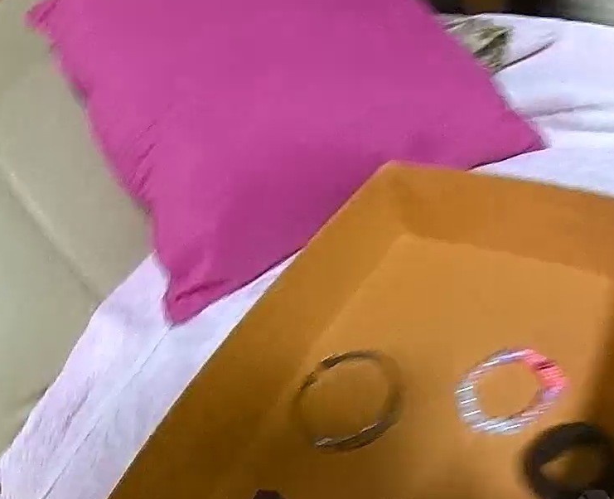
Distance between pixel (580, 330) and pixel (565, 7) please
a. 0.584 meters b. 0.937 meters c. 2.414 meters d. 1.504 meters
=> b. 0.937 meters
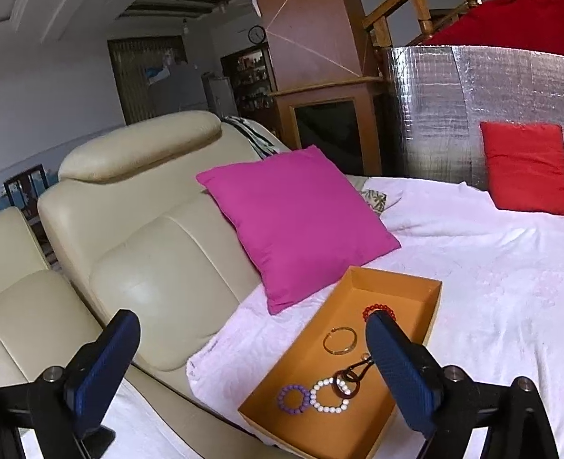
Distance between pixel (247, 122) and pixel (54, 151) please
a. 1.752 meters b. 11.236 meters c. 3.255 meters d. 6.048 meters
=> c. 3.255 meters
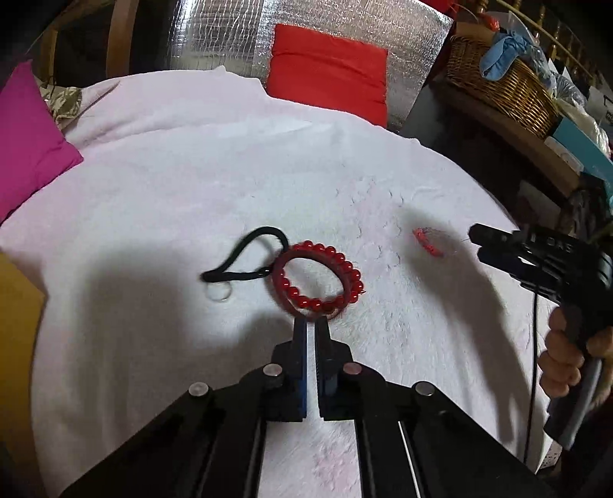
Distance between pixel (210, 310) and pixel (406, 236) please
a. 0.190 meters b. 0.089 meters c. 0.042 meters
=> a. 0.190 meters
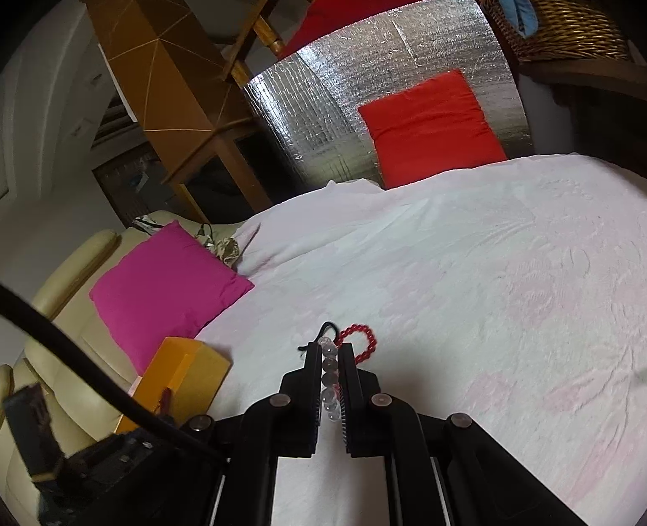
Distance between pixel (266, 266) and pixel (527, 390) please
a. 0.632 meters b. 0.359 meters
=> a. 0.632 meters
